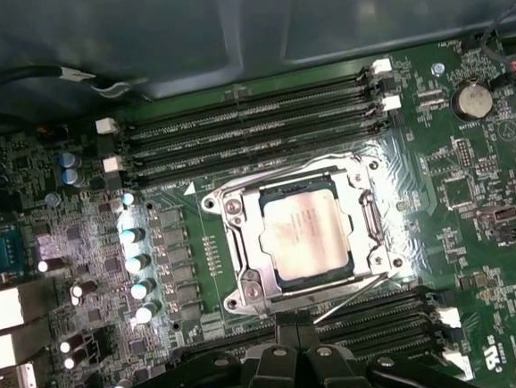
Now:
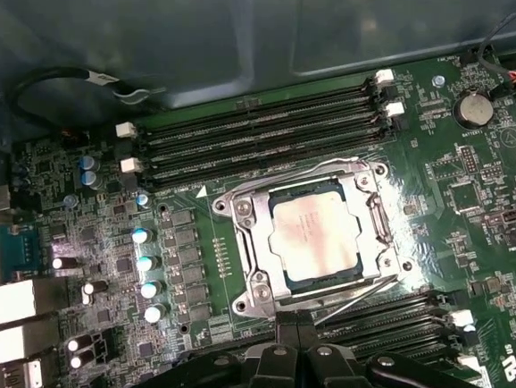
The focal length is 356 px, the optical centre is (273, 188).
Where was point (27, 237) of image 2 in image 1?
[9, 238]
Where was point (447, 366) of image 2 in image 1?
[433, 360]
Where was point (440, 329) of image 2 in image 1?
[427, 324]
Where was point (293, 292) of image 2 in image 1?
[284, 290]
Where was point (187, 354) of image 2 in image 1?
[180, 351]
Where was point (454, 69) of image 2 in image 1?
[455, 55]
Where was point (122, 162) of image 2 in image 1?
[105, 161]
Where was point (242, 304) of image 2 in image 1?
[233, 302]
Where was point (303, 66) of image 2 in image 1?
[296, 54]
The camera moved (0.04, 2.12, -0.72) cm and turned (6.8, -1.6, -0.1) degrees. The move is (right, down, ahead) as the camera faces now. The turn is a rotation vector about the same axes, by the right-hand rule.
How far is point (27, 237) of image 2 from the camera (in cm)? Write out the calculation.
Match in image 1: (9, 238)
Lens distortion: small
With the camera's turn undone = (9, 238) rotated by (-6.8, 1.6, 0.1) degrees = (18, 280)
Disparity in y = 280 - 237 = 43 px
Pixels from centre = 280 - 188 = 92 px
Depth = (focal length × move down - pixels from centre × move ahead) / disparity = (356 × 2.12 - 92 × (-0.72)) / 43 = (754.72 - (-66.24)) / 43 = 820.96 / 43 = 19.1 cm
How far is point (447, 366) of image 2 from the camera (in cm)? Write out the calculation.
Match in image 1: (433, 360)
Lens distortion: small
With the camera's turn undone = (433, 360) rotated by (-6.8, 1.6, 0.1) degrees = (456, 419)
Disparity in y = 419 - 366 = 53 px
Pixels from centre = 419 - 188 = 231 px
Depth = (focal length × move down - pixels from centre × move ahead) / disparity = (356 × 2.12 - 231 × (-0.72)) / 53 = (754.72 - (-166.32)) / 53 = 921.04 / 53 = 17.4 cm
